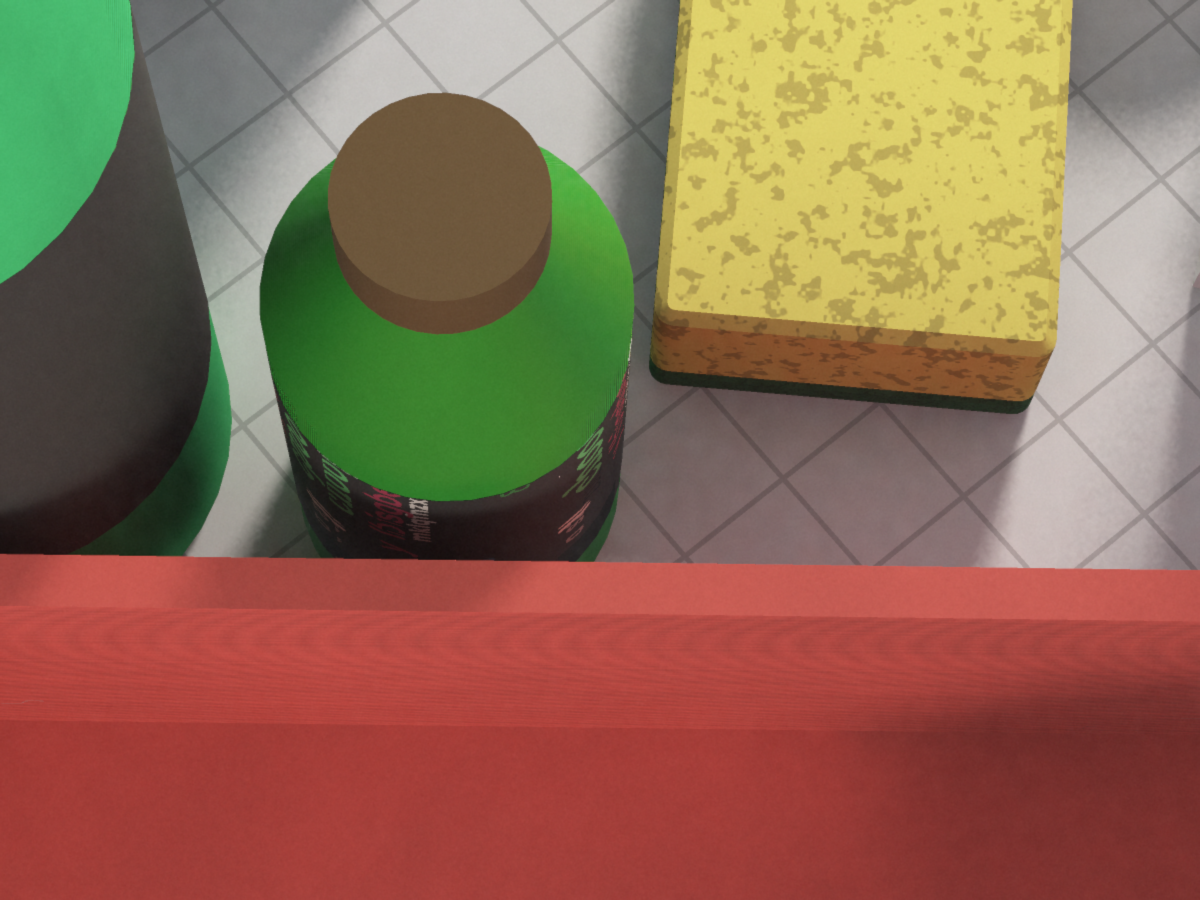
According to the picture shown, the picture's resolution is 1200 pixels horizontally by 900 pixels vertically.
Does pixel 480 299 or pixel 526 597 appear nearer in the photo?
pixel 480 299

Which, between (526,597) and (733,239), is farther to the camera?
(733,239)

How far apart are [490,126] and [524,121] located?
0.138 meters

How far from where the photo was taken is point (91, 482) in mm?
510

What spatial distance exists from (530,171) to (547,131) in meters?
0.140

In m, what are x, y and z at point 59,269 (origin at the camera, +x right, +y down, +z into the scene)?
(-0.069, -0.023, 0.438)

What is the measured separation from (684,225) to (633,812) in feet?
0.315

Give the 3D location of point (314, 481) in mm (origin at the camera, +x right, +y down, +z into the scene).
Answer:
(-43, 5, 521)

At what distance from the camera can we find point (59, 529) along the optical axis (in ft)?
1.704

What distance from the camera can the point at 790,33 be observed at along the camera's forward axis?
0.569 m

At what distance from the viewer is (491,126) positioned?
461 millimetres

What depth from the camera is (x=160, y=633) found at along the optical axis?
0.507m

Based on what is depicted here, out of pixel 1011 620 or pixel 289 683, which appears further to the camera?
pixel 289 683

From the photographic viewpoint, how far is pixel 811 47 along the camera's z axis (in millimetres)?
568

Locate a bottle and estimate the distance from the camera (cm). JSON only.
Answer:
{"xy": [450, 342], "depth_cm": 46.9}

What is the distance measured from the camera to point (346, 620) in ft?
1.637

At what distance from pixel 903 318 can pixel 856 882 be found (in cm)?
9.2

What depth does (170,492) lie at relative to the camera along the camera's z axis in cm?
54.5
